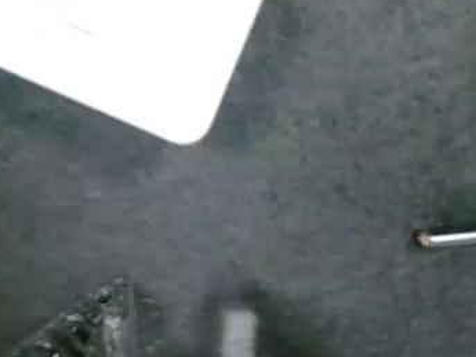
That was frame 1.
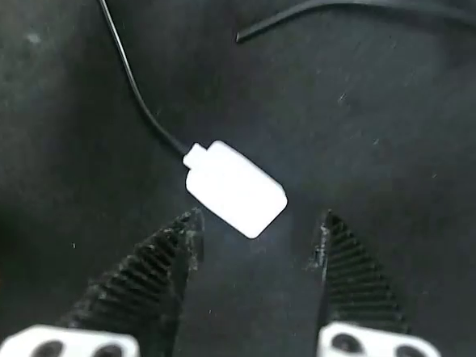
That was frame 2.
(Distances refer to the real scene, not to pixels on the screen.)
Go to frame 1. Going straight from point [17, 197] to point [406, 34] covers 0.08 m.
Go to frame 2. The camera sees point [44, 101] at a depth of 0.20 m.
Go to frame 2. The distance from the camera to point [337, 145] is 0.21 m.
